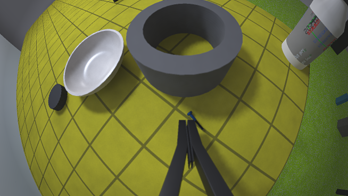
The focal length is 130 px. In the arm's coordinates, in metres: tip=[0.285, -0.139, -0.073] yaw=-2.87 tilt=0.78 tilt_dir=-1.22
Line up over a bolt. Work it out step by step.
Bolt: at (194, 117)
Going straight down, the gripper lands at: (186, 126)
Offset right in the image ≈ 0.008 m
Offset up in the image ≈ 0.007 m
Image right, in the arm's axes = (cos(yaw), sin(yaw)) = (cos(-2.87), sin(-2.87)) = (-0.963, -0.268)
Image up, in the arm's axes = (-sin(yaw), cos(yaw)) = (0.268, -0.963)
Move = offset right * image right + offset up * image up = 0.008 * (-0.963, -0.268) + 0.007 * (0.268, -0.963) = (-0.006, -0.009) m
Target = tip + move = (0.285, -0.139) + (-0.006, -0.009) = (0.279, -0.148) m
Length of the move = sqrt((-0.006)^2 + (-0.009)^2) = 0.011 m
Already lined up (within 0.02 m)? 0.011 < 0.02, so yes
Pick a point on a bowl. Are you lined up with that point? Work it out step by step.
Bowl: at (93, 63)
Going straight down, the gripper lands at: (186, 126)
Offset right in the image ≈ -0.126 m
Offset up in the image ≈ 0.082 m
Image right, in the arm's axes = (cos(yaw), sin(yaw)) = (cos(-2.87), sin(-2.87)) = (-0.963, -0.268)
Image up, in the arm's axes = (-sin(yaw), cos(yaw)) = (0.268, -0.963)
Move = offset right * image right + offset up * image up = -0.126 * (-0.963, -0.268) + 0.082 * (0.268, -0.963) = (0.143, -0.045) m
Target = tip + move = (0.285, -0.139) + (0.143, -0.045) = (0.428, -0.184) m
Length of the move = sqrt(0.143^2 + (-0.045)^2) = 0.150 m
Lined up (within 0.02 m)? 0.150 >= 0.02, so no
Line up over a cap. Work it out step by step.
Cap: at (57, 98)
Going straight down, the gripper lands at: (186, 126)
Offset right in the image ≈ -0.179 m
Offset up in the image ≈ 0.028 m
Image right, in the arm's axes = (cos(yaw), sin(yaw)) = (cos(-2.87), sin(-2.87)) = (-0.963, -0.268)
Image up, in the arm's axes = (-sin(yaw), cos(yaw)) = (0.268, -0.963)
Move = offset right * image right + offset up * image up = -0.179 * (-0.963, -0.268) + 0.028 * (0.268, -0.963) = (0.180, 0.021) m
Target = tip + move = (0.285, -0.139) + (0.180, 0.021) = (0.465, -0.118) m
Length of the move = sqrt(0.180^2 + 0.021^2) = 0.181 m
Already lined up (within 0.02 m)? 0.181 >= 0.02, so no
